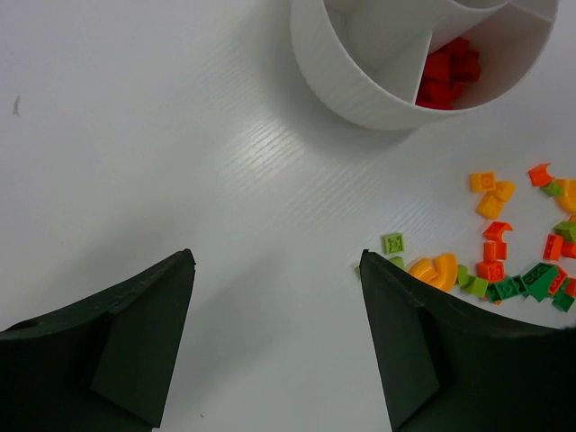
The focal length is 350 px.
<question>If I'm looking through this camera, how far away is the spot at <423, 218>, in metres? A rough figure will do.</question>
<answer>0.30</answer>
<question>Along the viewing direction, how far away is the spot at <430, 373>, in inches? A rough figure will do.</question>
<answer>3</answer>
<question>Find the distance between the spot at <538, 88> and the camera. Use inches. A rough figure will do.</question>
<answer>12</answer>
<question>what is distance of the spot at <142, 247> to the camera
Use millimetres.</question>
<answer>255</answer>
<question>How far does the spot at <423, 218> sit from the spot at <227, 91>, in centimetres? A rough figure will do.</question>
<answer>19</answer>
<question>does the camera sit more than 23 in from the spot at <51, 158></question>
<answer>no</answer>
